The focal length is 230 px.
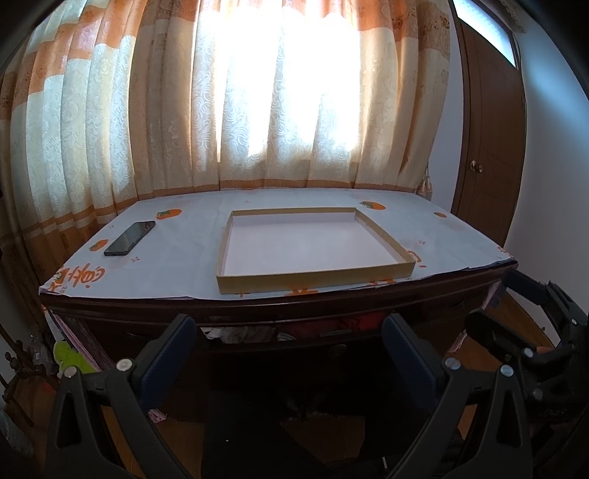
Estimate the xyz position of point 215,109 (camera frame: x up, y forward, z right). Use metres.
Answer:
(0.428, 0.552, -0.218)

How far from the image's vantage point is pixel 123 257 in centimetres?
34.1

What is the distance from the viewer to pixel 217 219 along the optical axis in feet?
1.589

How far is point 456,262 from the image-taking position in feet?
1.115

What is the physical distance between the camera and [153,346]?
69mm

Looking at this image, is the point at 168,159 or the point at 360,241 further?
the point at 168,159

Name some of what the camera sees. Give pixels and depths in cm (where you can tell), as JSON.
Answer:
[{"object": "shallow cardboard tray", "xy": [313, 284], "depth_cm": 28.4}, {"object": "black phone", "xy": [130, 238], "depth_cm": 39.1}, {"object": "brown door", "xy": [490, 147]}]

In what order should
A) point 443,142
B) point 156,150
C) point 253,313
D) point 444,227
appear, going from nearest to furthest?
point 253,313 → point 444,227 → point 156,150 → point 443,142

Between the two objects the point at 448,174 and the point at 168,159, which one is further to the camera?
the point at 448,174

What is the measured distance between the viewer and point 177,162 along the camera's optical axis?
0.616 meters

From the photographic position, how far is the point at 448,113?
66.8cm

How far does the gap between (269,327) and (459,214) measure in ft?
3.804

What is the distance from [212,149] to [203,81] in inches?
8.84

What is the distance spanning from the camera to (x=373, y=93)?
571 mm

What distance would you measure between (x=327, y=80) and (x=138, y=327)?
30.89 inches

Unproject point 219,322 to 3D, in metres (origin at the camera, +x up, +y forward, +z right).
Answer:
(-0.093, 0.277, -0.090)

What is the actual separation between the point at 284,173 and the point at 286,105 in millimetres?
224

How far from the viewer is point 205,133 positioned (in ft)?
1.915
